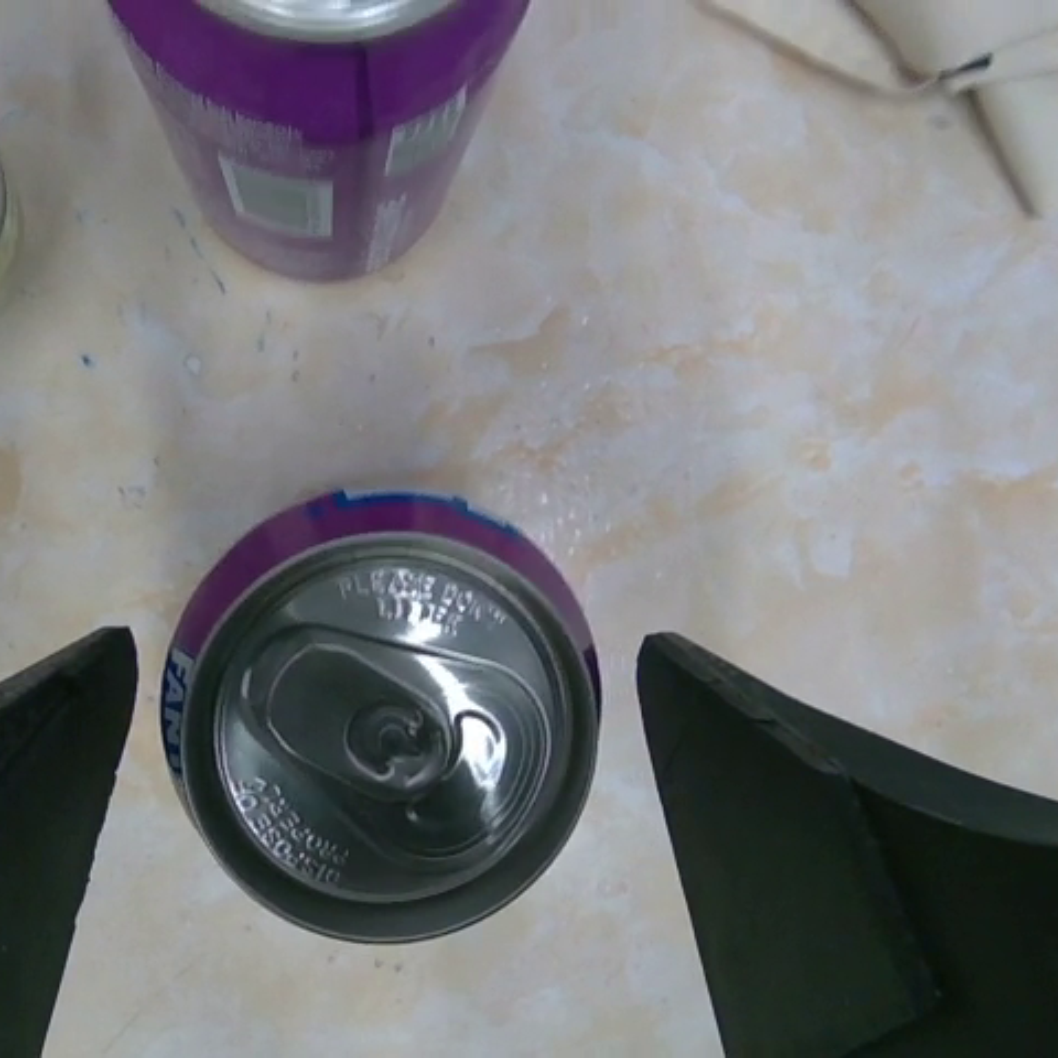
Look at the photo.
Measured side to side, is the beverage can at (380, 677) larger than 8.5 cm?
Nope.

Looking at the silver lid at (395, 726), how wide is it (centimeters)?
Approximately 4.7 cm.

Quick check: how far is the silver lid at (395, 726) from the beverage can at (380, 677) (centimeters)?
About 0.7 cm apart.

